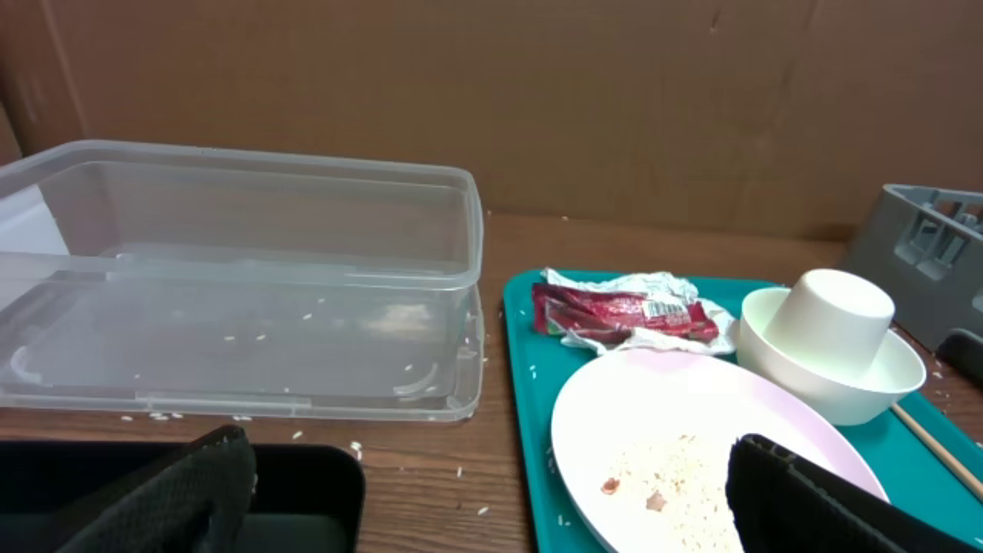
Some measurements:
Teleop here — fingers closer to the rice at (664, 492) or the bowl at (848, 400)?

The rice

Please estimate how far the red wrapper lies ahead of the gripper tips along its pointing axis. Report lengths in inches.

10.0 inches

How much further along its pointing direction must the tool tip go to reach the level of the plate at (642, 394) in inches?

7.8 inches

